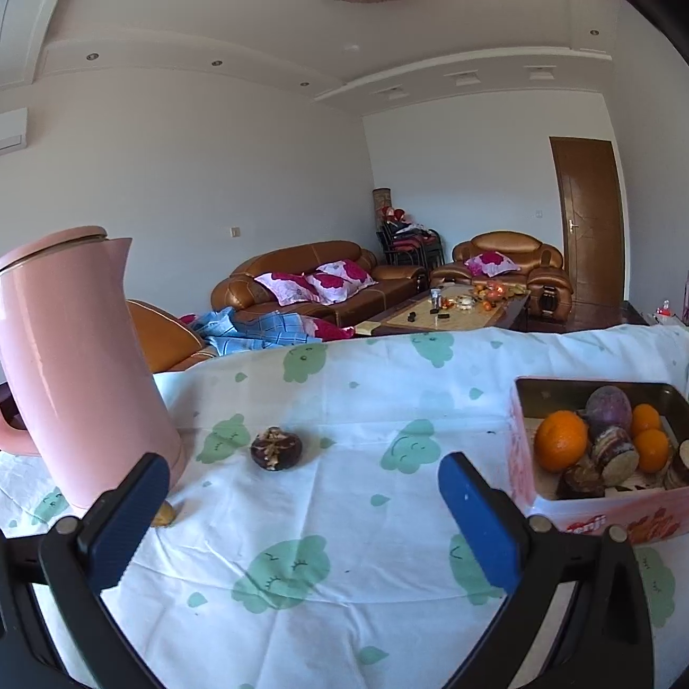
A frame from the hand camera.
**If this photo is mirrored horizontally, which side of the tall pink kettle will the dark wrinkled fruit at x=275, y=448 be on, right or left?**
left

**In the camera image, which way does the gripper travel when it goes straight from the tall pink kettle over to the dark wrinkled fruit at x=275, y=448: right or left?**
right

